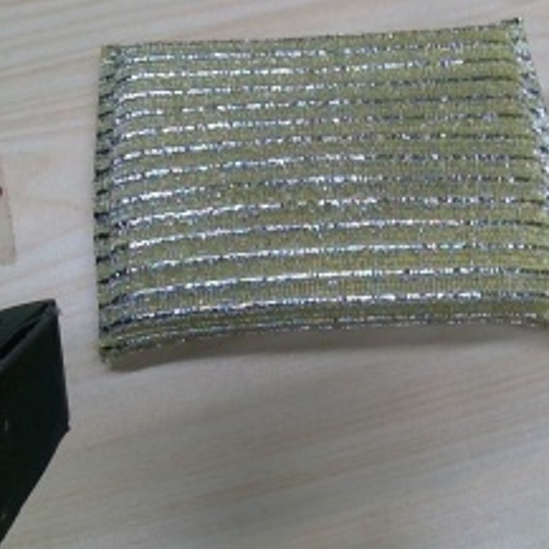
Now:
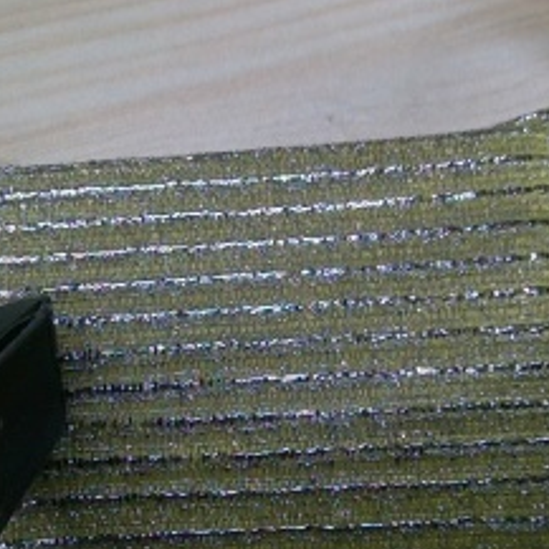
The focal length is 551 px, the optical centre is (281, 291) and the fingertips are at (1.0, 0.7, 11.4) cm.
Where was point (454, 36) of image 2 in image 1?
out of view
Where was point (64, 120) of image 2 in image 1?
[180, 33]
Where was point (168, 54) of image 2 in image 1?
out of view
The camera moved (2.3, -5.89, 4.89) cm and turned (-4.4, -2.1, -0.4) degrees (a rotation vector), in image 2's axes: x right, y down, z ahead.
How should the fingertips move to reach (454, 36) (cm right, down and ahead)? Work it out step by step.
In image 1: out of view, so can't triangulate
Depth by eye: about 12.3 cm
Right of the camera = (x - centre x) * depth / focal length = (454 - 281) * 12.3 / 551 = 3.9 cm
Down from the camera = (y - centre y) * depth / focal length = (36 - 291) * 12.3 / 551 = -5.7 cm
From the fingertips = (right, down, depth) - fingertips = (3.9, -5.7, 12.3) - (1.0, 0.7, 11.4) = (2.9, -6.4, 0.9) cm
If I closed now, would that point be between the fingertips? no
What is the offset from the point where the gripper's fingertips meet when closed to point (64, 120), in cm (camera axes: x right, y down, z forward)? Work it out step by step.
In image 1: (180, 33)
Lens distortion: small
With the camera's turn undone = (180, 33) rotated by (4.4, 2.1, 0.4) degrees = (199, -19)
Disparity in y = -19 - 120 = -139 px
Pixels from centre = -19 - 291 = -310 px
Depth = (focal length * move down - pixels from centre * move ahead) / disparity = (551 * (-5.89) - (-310) * 4.89) / (-139) = (-3245.39 - (-1515.9)) / (-139) = -1729.49 / (-139) = 12.4 cm
Right of the camera = (x - centre x) * depth / focal length = (64 - 281) * 12.4 / 551 = -4.9 cm
Down from the camera = (y - centre y) * depth / focal length = (120 - 291) * 12.4 / 551 = -3.8 cm
From the fingertips = (right, down, depth) - fingertips = (-4.9, -3.8, 12.4) - (1.0, 0.7, 11.4) = (-5.9, -4.5, 1.0) cm
If I closed now, would that point be between the fingertips? no
